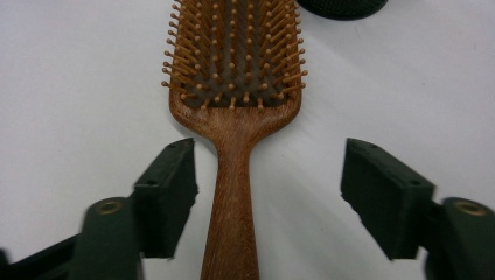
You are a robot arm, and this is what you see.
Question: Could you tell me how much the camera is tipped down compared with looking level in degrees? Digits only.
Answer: 69

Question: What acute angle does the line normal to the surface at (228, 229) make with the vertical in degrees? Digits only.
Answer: 4

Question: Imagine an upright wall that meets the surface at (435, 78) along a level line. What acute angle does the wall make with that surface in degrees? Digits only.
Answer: 90

